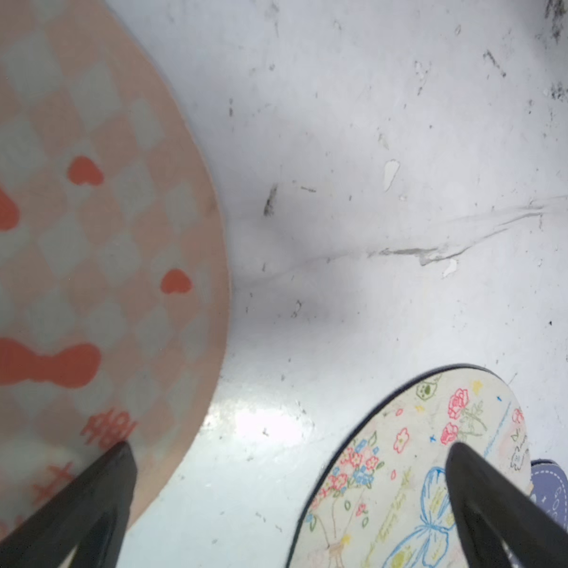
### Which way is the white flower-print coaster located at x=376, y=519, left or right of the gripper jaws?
Right.

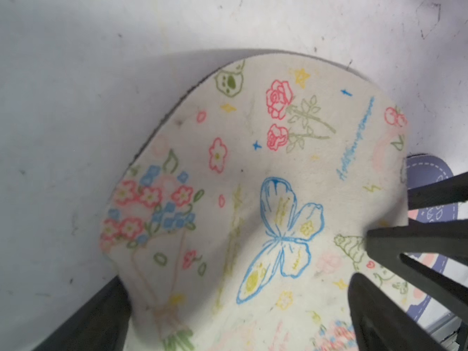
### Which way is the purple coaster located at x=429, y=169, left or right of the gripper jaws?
Right.

